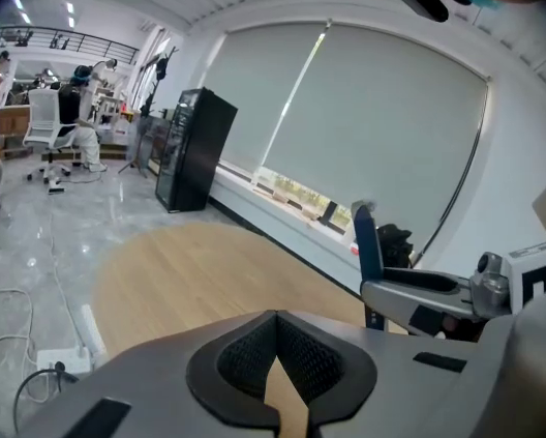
Question: What's the camera's distance to the spot at <186, 230>?
Answer: Around 39cm.

Question: What's the camera's distance to the spot at <416, 279>?
Answer: Around 14cm.

Question: What's the camera's distance to the spot at <371, 109>?
Answer: Around 108cm.

Question: What's the camera's distance to the spot at <169, 139>?
Answer: Around 117cm.

Question: What's the camera's distance to the spot at <161, 152>?
Answer: Around 209cm.

